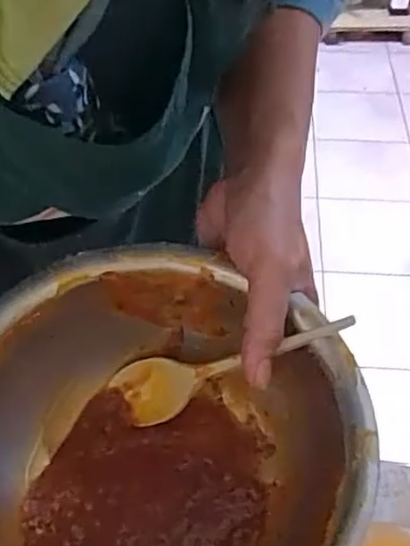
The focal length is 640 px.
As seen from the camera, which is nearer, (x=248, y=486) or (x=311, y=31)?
(x=248, y=486)

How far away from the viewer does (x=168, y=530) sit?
31.8 centimetres

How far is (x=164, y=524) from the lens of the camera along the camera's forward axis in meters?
0.32

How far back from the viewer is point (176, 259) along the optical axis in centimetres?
32.8

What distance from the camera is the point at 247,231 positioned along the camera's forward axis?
0.31m

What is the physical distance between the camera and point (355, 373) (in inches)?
11.50

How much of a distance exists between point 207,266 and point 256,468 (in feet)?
0.38

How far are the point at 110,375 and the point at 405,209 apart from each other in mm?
1681

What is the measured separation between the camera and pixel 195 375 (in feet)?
1.11

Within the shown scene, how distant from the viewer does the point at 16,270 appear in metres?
0.43

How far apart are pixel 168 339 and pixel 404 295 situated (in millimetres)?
1399

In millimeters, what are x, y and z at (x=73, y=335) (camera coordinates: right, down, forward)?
(-76, 36, 368)

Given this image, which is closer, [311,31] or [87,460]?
[87,460]

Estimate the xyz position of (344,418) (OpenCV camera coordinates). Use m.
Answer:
(0.064, 0.067, 0.287)

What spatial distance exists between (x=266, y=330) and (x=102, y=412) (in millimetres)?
119

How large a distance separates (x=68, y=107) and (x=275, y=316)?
131 millimetres

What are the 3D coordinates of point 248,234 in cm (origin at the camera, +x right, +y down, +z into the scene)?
(2.1, -1.8, 30.8)

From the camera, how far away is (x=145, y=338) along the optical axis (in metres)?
0.37

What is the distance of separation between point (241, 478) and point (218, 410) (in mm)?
43

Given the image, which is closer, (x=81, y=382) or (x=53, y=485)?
(x=53, y=485)

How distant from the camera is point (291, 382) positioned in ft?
1.11
